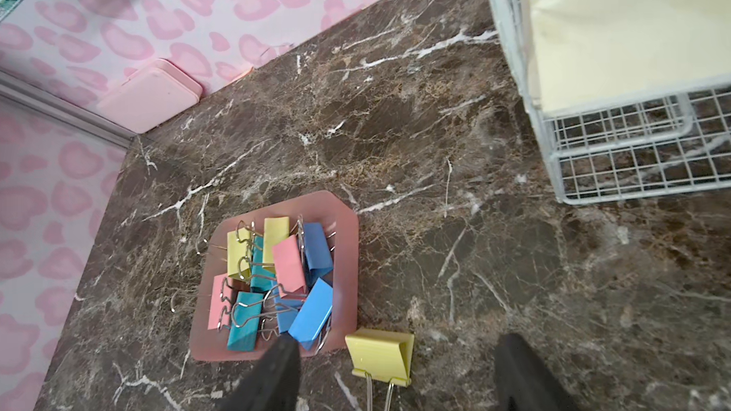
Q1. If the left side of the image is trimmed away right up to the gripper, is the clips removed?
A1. Yes

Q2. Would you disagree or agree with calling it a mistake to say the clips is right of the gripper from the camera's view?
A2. Agree

